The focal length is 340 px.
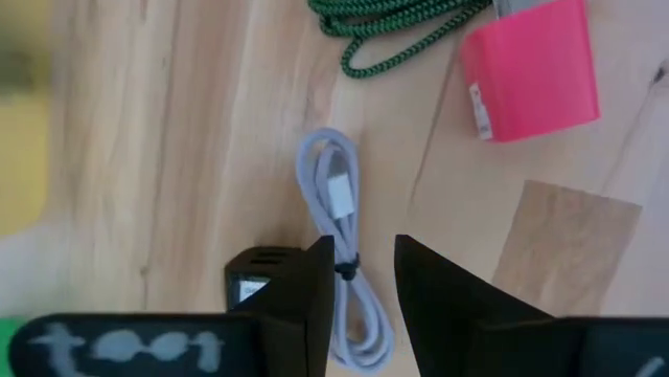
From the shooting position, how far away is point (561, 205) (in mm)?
139

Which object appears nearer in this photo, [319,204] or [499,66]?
[499,66]

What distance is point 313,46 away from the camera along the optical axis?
5.66 inches

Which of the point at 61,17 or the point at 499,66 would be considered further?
the point at 61,17

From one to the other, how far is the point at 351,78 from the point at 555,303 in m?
0.132

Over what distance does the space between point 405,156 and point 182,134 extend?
10.4 centimetres

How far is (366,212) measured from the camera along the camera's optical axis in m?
0.153

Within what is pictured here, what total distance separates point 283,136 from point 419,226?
7.3 cm

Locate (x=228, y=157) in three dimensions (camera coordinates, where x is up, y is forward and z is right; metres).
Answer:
(0.016, 0.159, -0.051)

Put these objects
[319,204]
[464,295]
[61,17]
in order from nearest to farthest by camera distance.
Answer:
[464,295], [319,204], [61,17]

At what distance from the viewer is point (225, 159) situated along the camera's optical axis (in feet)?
0.521

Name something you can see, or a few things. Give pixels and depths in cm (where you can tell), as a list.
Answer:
- pink block (532, 71): 10.4 cm
- green braided cable (397, 24)
- coiled white cable (344, 251)
- small black block (253, 285)

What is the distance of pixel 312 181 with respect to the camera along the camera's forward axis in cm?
13.3

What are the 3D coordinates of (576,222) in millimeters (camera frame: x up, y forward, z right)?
(-13, 139, 100)

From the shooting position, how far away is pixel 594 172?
0.135m

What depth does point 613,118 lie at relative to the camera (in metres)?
0.131

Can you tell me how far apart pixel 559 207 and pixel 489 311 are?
0.340 feet

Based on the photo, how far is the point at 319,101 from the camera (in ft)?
0.484
